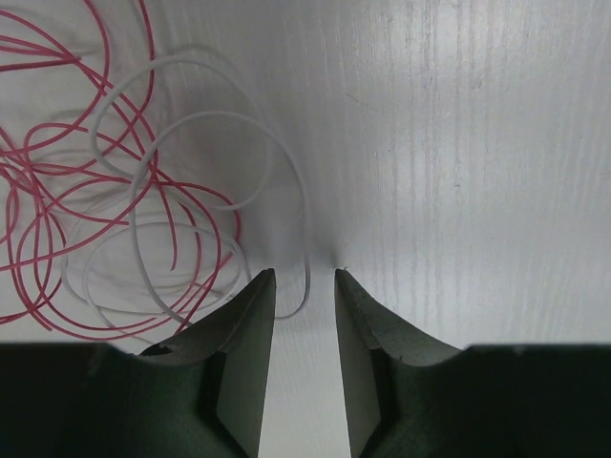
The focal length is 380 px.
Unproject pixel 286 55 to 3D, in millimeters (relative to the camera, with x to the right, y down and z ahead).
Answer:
(-3, -57, 115)

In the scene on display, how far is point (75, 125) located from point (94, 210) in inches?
1.32

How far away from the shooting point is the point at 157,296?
0.170 m

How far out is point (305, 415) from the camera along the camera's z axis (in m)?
0.209

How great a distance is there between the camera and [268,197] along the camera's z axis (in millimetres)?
141

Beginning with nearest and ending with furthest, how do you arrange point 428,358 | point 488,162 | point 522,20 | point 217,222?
point 428,358 < point 522,20 < point 488,162 < point 217,222

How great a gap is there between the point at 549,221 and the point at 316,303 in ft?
0.323

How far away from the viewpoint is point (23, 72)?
4.85 inches

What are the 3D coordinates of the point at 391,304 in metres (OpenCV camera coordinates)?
(0.042, 0.029, 0.164)

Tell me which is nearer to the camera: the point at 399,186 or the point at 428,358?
the point at 428,358

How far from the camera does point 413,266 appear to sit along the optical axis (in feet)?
0.501

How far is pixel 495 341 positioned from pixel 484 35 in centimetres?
13.0

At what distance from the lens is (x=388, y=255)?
0.151 m

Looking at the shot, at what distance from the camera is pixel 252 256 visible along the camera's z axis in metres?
0.155

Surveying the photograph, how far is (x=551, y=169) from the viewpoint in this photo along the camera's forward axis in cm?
12.8

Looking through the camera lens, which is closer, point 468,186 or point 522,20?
point 522,20

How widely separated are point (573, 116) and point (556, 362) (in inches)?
4.80
